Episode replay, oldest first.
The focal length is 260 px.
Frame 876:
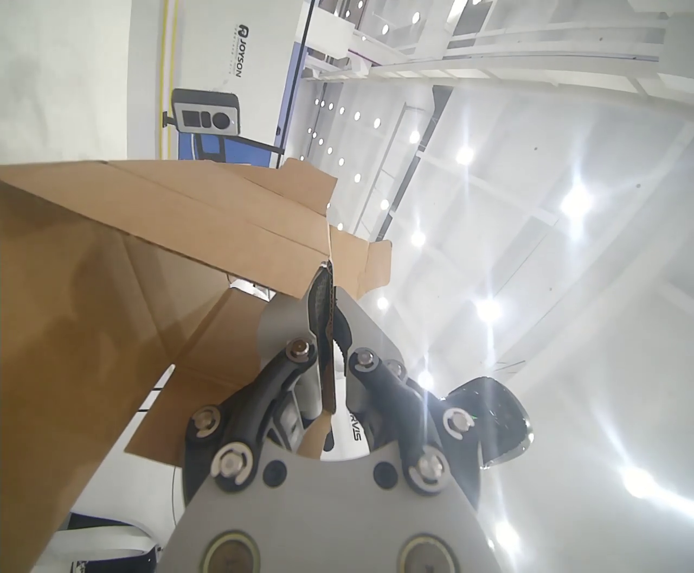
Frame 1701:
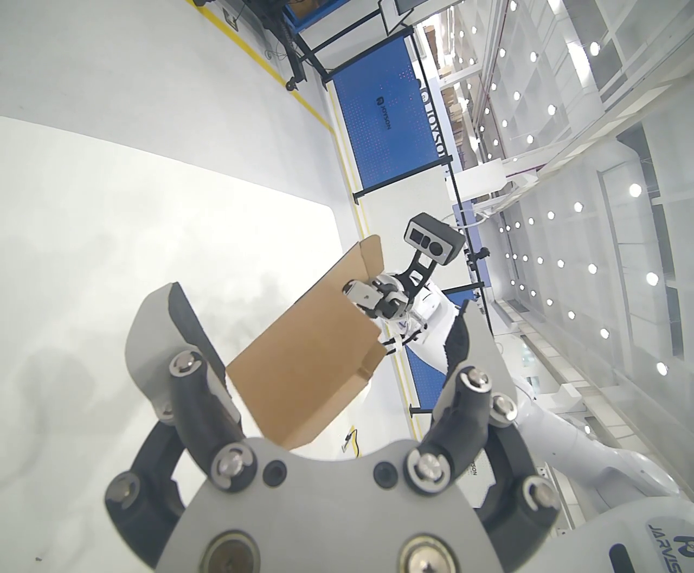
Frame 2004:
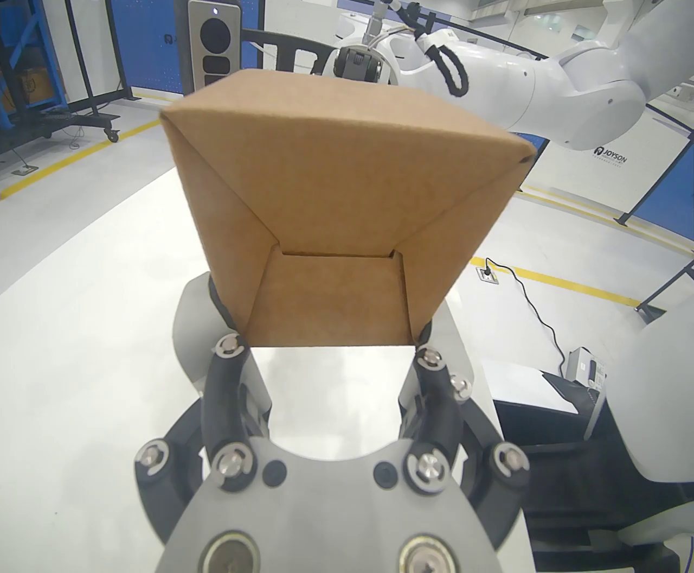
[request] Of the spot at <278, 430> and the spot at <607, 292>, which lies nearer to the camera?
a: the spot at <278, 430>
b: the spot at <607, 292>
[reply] a
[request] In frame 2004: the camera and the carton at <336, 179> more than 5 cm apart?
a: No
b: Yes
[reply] b
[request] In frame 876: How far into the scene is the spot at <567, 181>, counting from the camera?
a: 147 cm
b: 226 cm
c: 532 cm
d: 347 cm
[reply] d
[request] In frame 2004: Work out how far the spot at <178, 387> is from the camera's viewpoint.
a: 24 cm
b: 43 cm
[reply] a
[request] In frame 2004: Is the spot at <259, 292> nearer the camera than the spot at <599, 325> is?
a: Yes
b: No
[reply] a
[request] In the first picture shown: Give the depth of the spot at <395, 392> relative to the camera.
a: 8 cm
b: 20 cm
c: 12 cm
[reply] a
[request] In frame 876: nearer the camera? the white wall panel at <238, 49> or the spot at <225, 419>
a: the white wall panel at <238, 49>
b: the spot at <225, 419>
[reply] b
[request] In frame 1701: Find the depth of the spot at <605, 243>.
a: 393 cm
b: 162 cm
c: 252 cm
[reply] a
